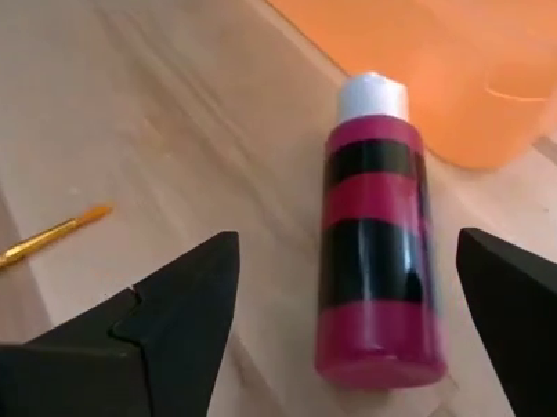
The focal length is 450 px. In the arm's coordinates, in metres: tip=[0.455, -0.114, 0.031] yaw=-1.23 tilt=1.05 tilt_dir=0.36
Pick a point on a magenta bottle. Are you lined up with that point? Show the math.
Magenta bottle: pixel (378, 350)
Where the gripper would land if lowered straight down: (357, 250)
Gap right in the picture ≈ 0.003 m
Gap up in the picture ≈ -0.023 m
Picture right, in the arm's axes = (cos(yaw), sin(yaw)) = (cos(-1.23), sin(-1.23)) = (0.334, -0.942)
Picture up, in the arm's axes = (-sin(yaw), cos(yaw)) = (0.942, 0.334)
Move = gap right · picture right + gap up · picture up = 0.003 · (0.334, -0.942) + (-0.023) · (0.942, 0.334) = (-0.021, -0.011) m
Target = tip + move = (0.455, -0.114) + (-0.021, -0.011) = (0.434, -0.125) m
Distance to move = √((-0.021)² + (-0.011)²) = 0.024 m
Lined up (within 0.02 m)? 0.024 ≥ 0.02, so no
